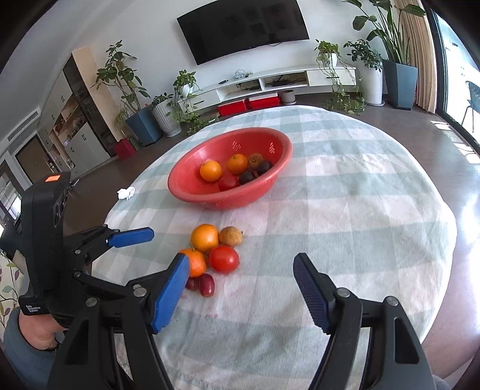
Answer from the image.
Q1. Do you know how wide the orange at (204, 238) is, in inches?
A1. 1.4 inches

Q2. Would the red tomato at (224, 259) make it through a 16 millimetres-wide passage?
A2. No

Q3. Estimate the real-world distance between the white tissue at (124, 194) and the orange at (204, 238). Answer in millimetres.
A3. 313 millimetres

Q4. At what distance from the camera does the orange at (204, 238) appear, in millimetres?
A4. 213 millimetres

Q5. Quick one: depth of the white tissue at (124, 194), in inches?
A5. 15.4 inches

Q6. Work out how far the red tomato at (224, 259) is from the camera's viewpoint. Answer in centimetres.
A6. 19.3 centimetres

